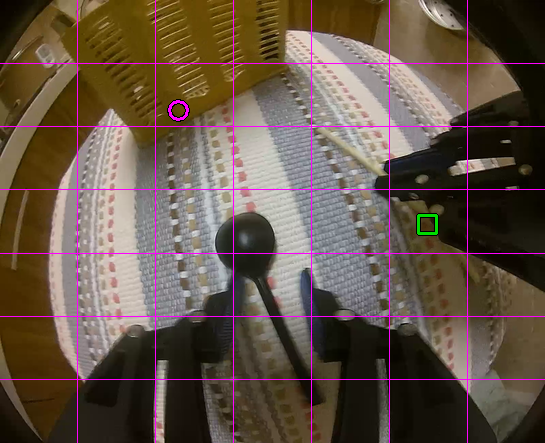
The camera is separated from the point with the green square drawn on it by 13.5 centimetres.
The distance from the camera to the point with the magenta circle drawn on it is 15.5 centimetres.
